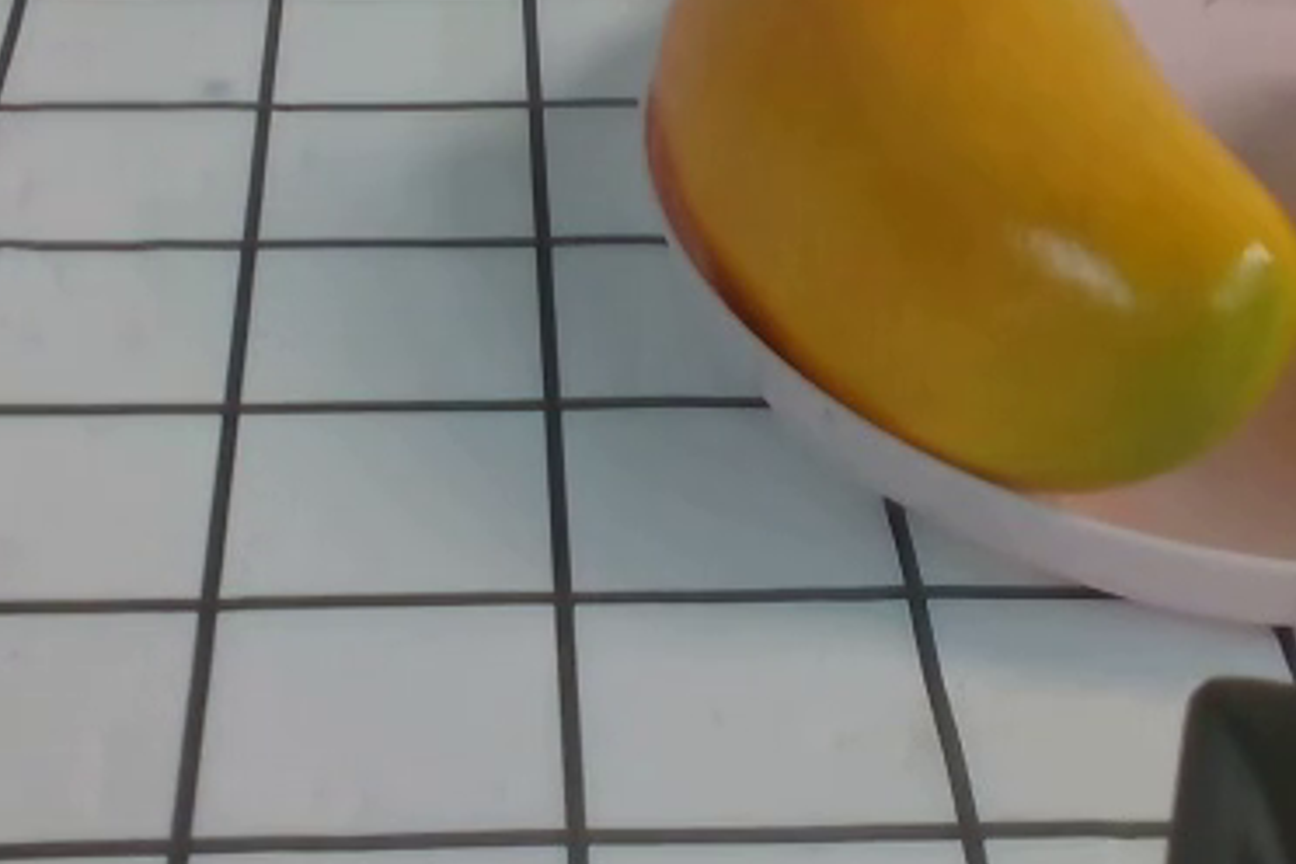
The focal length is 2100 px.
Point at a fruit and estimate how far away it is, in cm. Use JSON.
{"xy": [935, 168], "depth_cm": 26.7}
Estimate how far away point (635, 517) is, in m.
0.299
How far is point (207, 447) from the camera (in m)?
0.310
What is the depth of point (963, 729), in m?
0.271
